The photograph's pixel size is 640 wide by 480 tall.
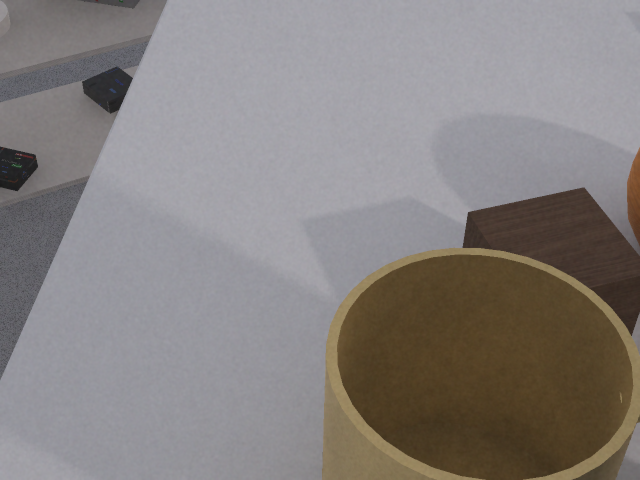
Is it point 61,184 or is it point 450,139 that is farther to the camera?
point 61,184

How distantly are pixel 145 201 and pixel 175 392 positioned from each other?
0.11 meters

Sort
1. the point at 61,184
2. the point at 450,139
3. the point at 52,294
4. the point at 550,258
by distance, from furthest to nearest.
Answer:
the point at 61,184 → the point at 450,139 → the point at 52,294 → the point at 550,258

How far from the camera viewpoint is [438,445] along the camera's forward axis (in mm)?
350

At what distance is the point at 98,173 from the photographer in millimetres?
462

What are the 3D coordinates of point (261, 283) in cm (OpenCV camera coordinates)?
(-2.4, 1.8, 41.2)

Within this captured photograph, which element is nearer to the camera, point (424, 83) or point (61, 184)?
point (424, 83)

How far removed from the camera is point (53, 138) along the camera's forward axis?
1786 mm

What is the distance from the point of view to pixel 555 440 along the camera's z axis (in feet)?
1.09

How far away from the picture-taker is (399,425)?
35.3 centimetres

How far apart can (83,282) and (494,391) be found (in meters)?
0.17

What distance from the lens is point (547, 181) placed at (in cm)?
46.3

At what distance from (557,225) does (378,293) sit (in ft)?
0.33

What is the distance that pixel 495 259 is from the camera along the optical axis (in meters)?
0.30

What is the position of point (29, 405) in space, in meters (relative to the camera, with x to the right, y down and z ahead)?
(-0.104, 0.059, 0.365)

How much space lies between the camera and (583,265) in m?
0.35

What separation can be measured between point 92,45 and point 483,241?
1315mm

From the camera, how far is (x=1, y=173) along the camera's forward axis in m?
1.67

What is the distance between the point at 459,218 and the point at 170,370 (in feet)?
0.48

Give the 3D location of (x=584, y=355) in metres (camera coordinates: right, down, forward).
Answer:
(0.078, 0.034, 0.301)

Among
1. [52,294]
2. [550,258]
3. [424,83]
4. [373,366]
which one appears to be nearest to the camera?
[373,366]

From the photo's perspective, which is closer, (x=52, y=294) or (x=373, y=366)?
(x=373, y=366)
